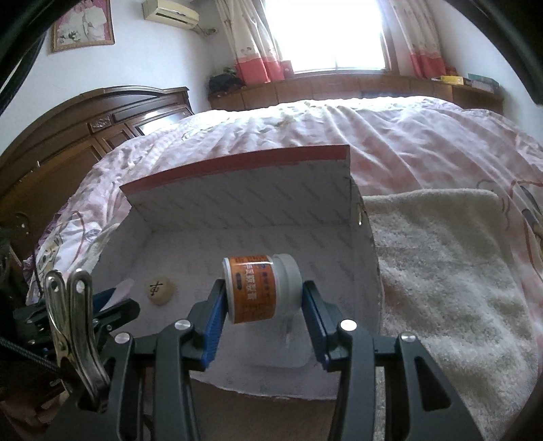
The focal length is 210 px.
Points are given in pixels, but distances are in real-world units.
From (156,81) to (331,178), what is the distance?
1874mm

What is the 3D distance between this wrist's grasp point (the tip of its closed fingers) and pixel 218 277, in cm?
8.1

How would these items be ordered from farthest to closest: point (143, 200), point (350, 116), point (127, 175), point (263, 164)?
1. point (127, 175)
2. point (350, 116)
3. point (143, 200)
4. point (263, 164)

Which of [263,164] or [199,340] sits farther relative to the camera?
[263,164]

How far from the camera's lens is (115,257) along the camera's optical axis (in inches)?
8.62

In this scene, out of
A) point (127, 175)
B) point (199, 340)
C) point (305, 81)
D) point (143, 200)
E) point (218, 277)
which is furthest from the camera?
point (305, 81)

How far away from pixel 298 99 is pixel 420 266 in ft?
7.328

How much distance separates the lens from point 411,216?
18.0 centimetres

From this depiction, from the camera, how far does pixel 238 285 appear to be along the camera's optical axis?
10.6 centimetres

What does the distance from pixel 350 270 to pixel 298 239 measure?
6.2 cm

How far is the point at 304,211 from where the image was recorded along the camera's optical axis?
0.199 m

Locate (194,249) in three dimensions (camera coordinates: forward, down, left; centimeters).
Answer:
(23.4, 1.9, 8.0)

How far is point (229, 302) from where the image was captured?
10.5 centimetres

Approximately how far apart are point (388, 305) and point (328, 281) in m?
0.056

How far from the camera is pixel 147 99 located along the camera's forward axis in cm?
116.2

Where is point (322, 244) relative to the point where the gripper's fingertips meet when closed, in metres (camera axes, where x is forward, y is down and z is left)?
(0.061, -0.025, -0.055)

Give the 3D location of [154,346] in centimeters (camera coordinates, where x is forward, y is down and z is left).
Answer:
(6.4, 4.4, 4.2)

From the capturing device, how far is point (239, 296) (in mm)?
104

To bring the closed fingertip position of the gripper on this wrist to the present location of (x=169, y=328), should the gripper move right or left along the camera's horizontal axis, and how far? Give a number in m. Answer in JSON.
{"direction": "left", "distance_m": 0.038}

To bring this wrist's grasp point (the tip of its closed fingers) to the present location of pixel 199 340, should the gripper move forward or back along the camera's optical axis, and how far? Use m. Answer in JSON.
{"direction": "back", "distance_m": 0.060}

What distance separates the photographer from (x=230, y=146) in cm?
40.0

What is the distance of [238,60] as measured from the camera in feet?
5.780

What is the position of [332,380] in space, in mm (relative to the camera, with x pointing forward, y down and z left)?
(108, 99, -47)

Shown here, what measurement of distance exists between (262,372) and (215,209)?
0.549ft

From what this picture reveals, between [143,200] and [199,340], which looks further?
[143,200]

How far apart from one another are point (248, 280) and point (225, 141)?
0.390 meters

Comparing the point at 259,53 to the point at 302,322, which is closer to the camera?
the point at 302,322
